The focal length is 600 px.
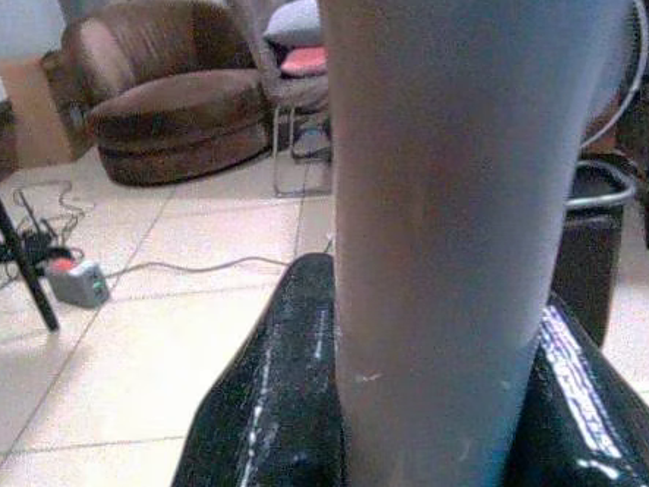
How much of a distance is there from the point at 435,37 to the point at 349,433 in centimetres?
4.1

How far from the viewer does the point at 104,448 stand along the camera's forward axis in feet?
3.501

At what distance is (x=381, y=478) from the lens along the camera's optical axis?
0.210 feet

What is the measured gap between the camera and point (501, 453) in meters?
0.062

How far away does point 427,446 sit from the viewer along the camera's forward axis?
6.0 centimetres

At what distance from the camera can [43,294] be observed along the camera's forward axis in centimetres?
134.5

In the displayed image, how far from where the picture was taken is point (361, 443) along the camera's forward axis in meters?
0.063

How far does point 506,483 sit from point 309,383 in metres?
0.024

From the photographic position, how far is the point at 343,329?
60mm

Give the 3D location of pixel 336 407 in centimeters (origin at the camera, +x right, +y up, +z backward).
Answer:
(0.1, -1.7, -6.2)

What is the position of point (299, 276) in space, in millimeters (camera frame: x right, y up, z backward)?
(-3, -4, -74)

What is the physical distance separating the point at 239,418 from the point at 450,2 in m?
0.045

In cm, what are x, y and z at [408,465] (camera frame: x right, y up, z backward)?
(0.9, -2.3, -6.2)

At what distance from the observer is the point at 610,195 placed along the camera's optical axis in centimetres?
104.5

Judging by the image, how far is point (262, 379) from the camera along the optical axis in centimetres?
6.2
